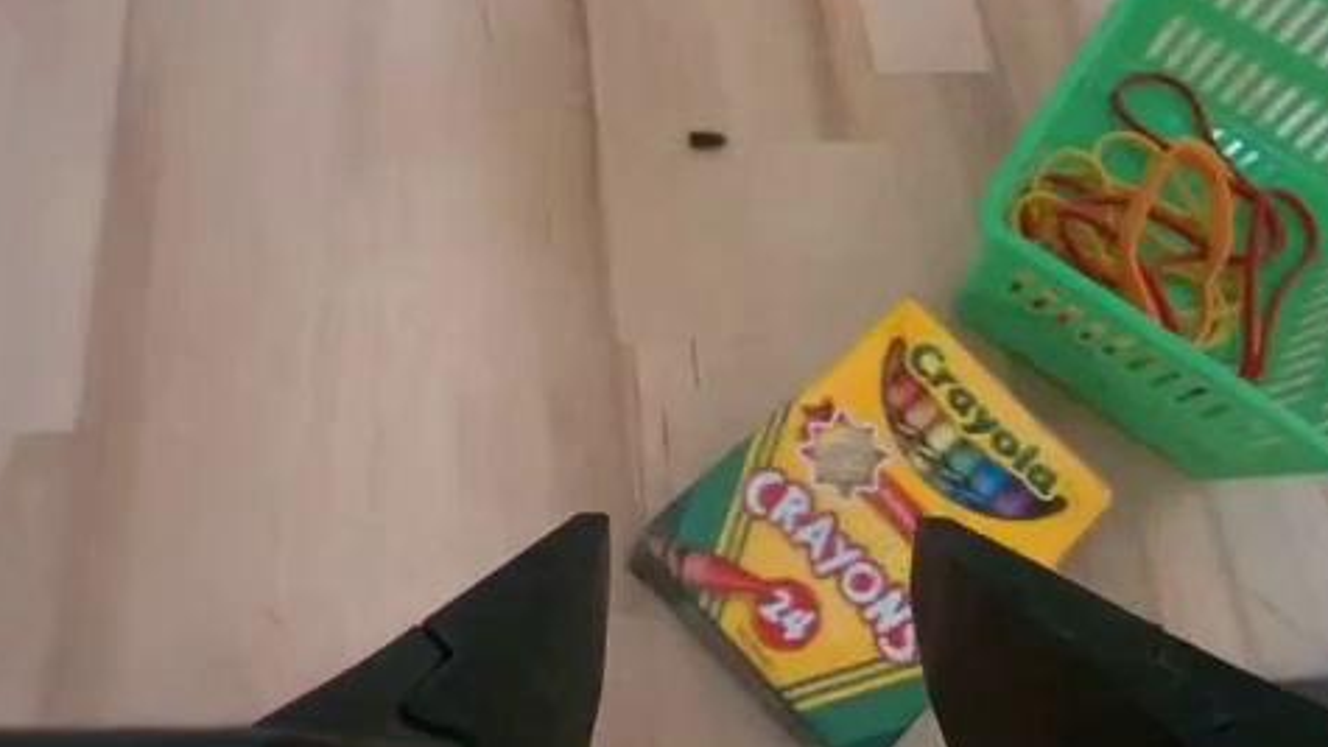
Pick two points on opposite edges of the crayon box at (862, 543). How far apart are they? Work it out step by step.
Physical span ≈ 9.8 cm
Edges: (735, 671), (1010, 396)
Span in pixels = √((1010 - 735)² + (671 - 396)²) = 389 px
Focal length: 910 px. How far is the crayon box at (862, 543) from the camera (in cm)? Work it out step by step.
Distance from the camera = focal length · physical span / span in pixels = 910 · 9.8 / 389 = 22.9 cm
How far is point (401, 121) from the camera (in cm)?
27.0
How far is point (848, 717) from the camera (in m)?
0.20
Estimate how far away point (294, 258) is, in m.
0.25
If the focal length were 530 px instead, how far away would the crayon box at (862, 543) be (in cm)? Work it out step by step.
Distance from the camera = focal length · physical span / span in pixels = 530 · 9.8 / 389 = 13.4 cm
